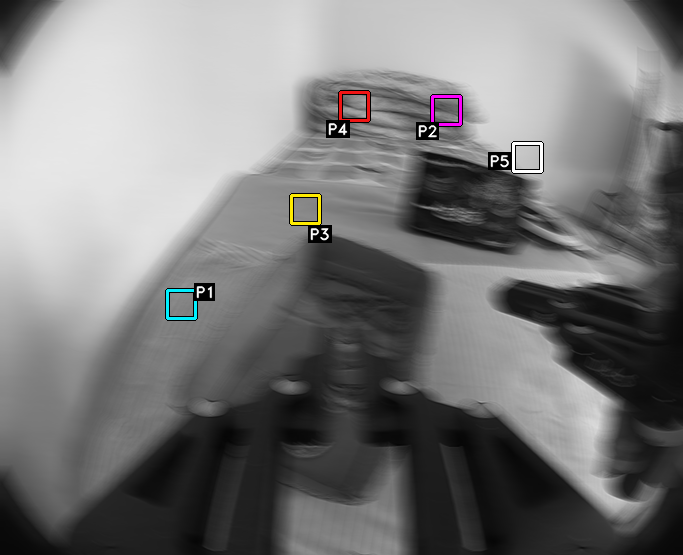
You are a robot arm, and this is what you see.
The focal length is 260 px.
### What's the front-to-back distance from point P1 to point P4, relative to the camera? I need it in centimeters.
67.8

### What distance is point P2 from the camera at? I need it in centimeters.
93.6

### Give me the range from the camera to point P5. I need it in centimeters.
138.5

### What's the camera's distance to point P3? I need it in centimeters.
50.6

